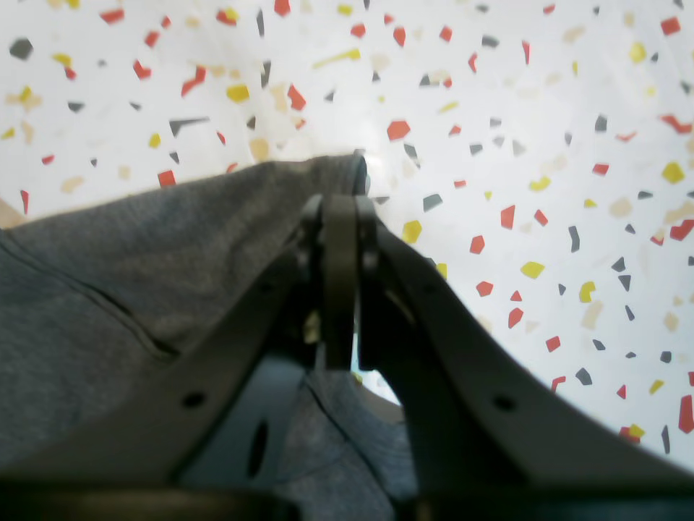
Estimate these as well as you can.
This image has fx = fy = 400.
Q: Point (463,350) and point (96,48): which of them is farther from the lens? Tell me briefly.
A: point (96,48)
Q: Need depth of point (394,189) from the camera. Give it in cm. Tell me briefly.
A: I'd say 23.0 cm.
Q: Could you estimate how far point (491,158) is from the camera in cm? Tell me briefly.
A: 23.0 cm from the camera.
